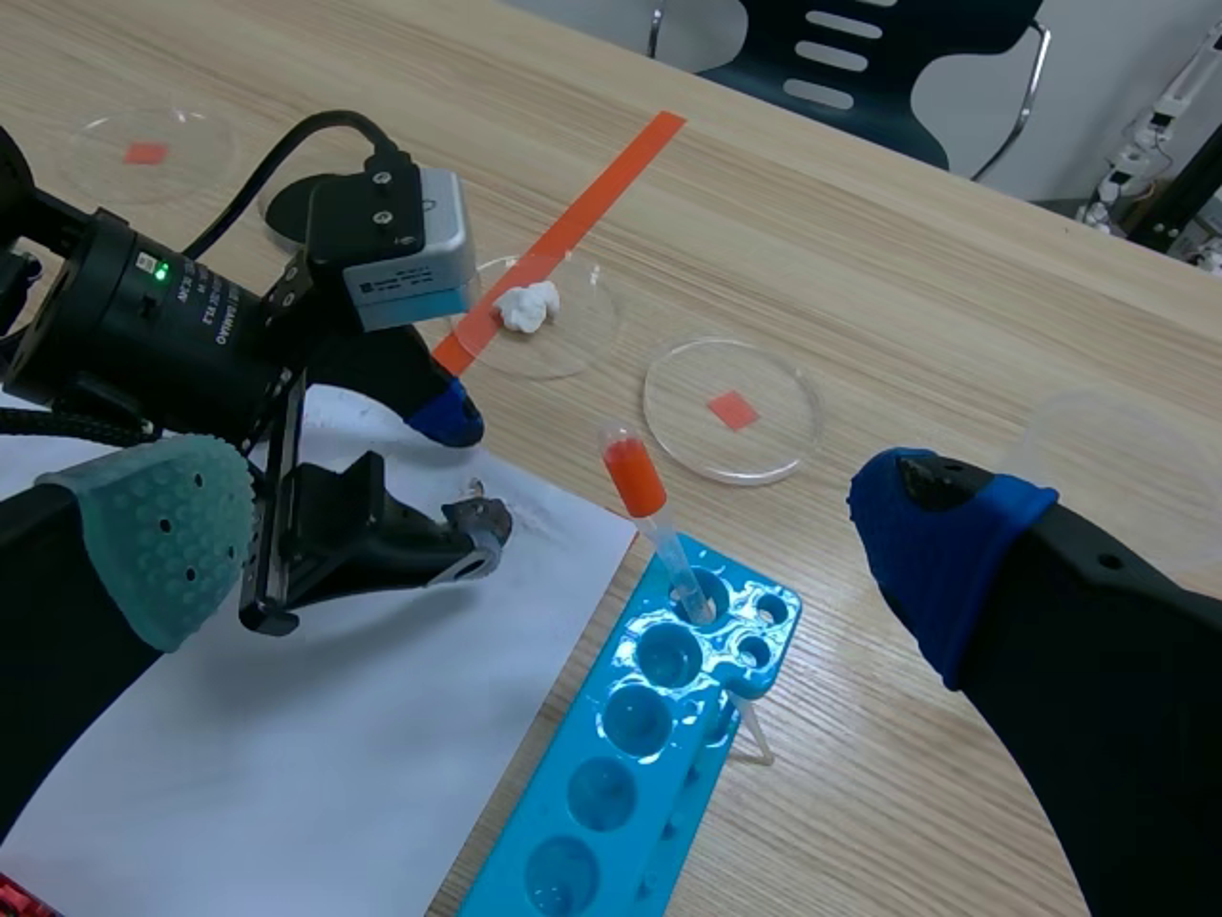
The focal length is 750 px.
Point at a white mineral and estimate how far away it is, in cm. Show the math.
Pixel: (526, 304)
Opposite edges: (503, 321), (557, 291)
Apparent size = sqrt((557 - 503)^2 + (321 - 291)^2) = 62 px
Real size ≈ 3.3 cm
Distance = focal length * real size / apparent size = 750 * 3.3 / 62 = 39.9 cm
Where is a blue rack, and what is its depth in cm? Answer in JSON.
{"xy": [631, 767], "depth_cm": 26.1}
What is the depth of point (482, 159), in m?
0.472
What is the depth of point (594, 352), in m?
0.391
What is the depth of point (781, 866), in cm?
26.3
